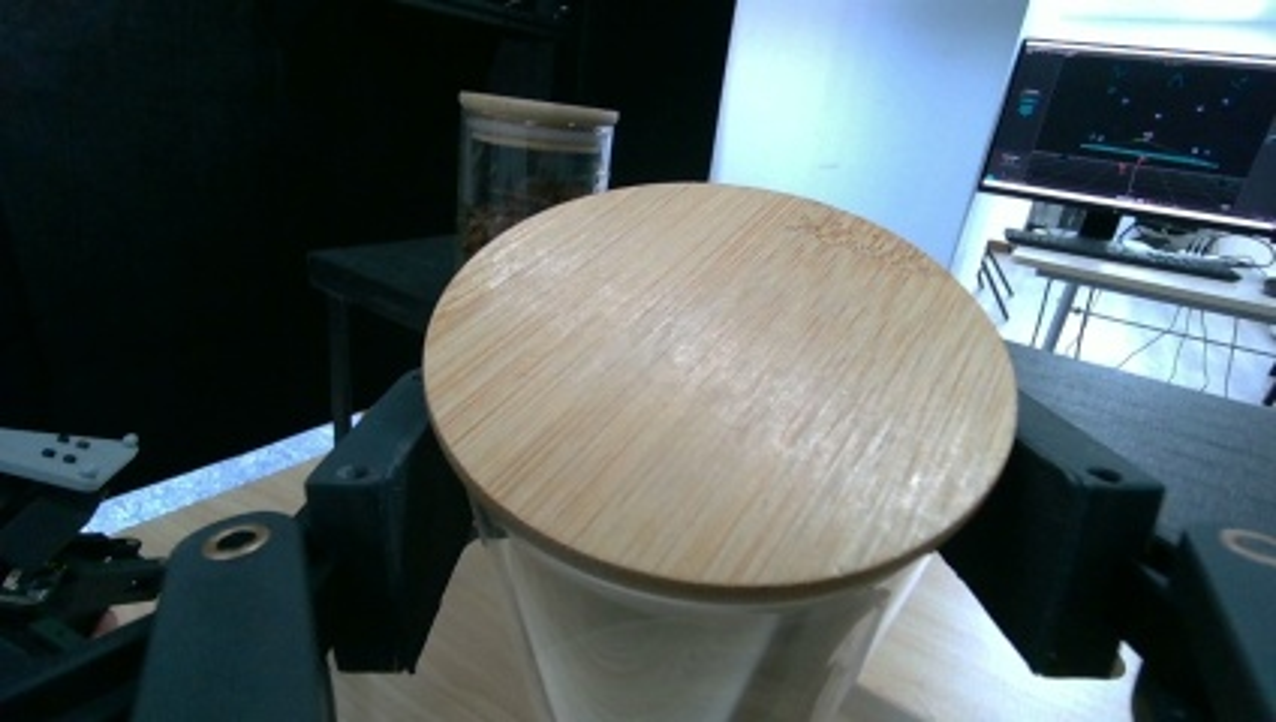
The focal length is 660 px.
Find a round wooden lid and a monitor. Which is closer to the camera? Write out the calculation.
Round wooden lid: at (720, 479), depth ≈ 5.4 cm
Monitor: at (1136, 127), depth ≈ 149.1 cm
Depths: 5.4 < 149.1
Answer: round wooden lid
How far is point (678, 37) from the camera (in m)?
1.561
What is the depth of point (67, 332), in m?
0.982
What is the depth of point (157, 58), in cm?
95.5
